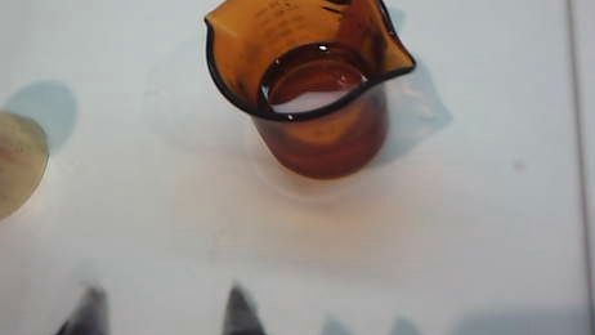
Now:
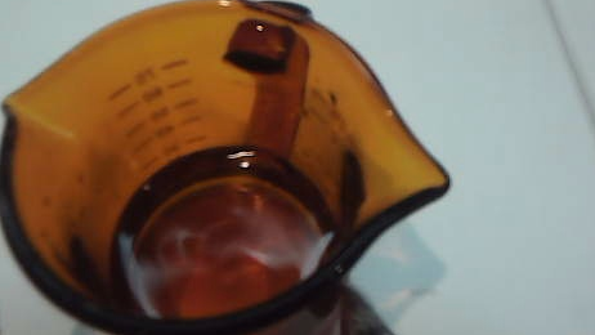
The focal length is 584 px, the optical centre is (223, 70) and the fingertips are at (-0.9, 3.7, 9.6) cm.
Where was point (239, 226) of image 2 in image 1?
[328, 84]
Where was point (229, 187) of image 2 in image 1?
[324, 67]
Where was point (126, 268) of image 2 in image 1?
[264, 105]
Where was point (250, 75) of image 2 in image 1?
[332, 4]
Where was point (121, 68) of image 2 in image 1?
[262, 0]
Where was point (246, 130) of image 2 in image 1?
[332, 34]
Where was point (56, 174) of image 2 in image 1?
[230, 53]
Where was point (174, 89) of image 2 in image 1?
[290, 11]
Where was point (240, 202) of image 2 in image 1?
[330, 73]
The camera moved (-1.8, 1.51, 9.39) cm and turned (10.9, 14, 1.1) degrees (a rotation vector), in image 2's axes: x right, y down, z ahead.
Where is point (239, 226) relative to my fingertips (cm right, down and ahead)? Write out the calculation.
Match in image 1: (328, 84)
Lens distortion: small
Without the rotation = (328, 84) rotated by (-10.9, -14, -1.1) degrees = (186, 196)
Shift in x = 186 - 239 = -53 px
Pixels from centre = 186 - 223 = -37 px
Depth = (focal length * move right - pixels from centre * move ahead) / shift = (584 * (-1.8) - (-37) * 9.39) / (-53) = (-1051.2 - (-347.43)) / (-53) = -703.77 / (-53) = 13.3 cm
Right of the camera = (x - centre x) * depth / focal length = (239 - 223) * 13.3 / 584 = 0.4 cm
Down from the camera = (y - centre y) * depth / focal length = (226 - 70) * 13.3 / 584 = 3.6 cm
From the fingertips = (right, down, depth) - fingertips = (0.4, 3.6, 13.3) - (-0.9, 3.7, 9.6) = (1.3, -0.1, 3.7) cm
Between the fingers? no
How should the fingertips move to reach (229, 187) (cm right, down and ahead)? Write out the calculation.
Match in image 1: (324, 67)
Lens distortion: small
Without the rotation = (324, 67) rotated by (-10.9, -14, -1.1) degrees = (181, 179)
Shift in x = 181 - 229 = -48 px
Pixels from centre = 181 - 223 = -42 px
Depth = (focal length * move right - pixels from centre * move ahead) / shift = (584 * (-1.8) - (-42) * 9.39) / (-48) = (-1051.2 - (-394.38)) / (-48) = -656.82 / (-48) = 13.7 cm
Right of the camera = (x - centre x) * depth / focal length = (229 - 223) * 13.7 / 584 = 0.1 cm
Down from the camera = (y - centre y) * depth / focal length = (187 - 70) * 13.7 / 584 = 2.7 cm
From the fingertips = (right, down, depth) - fingertips = (0.1, 2.7, 13.7) - (-0.9, 3.7, 9.6) = (1.0, -1.0, 4.1) cm
Between the fingers? no
